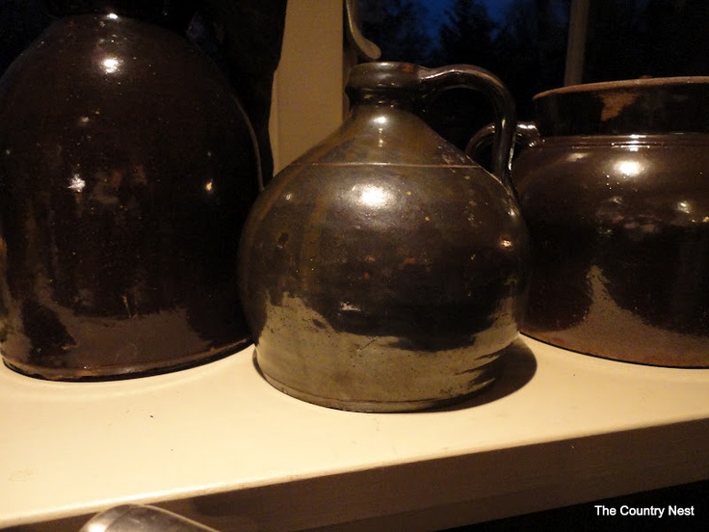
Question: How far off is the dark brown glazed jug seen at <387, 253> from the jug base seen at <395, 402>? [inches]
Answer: approximately 3.5 in

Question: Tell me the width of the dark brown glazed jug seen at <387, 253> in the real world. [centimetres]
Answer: approximately 15.8 cm

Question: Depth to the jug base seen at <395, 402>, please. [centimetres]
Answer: approximately 42.2 cm

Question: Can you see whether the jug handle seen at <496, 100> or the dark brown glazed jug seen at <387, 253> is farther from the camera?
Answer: the jug handle

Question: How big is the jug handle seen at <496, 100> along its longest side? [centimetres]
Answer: approximately 9.1 cm

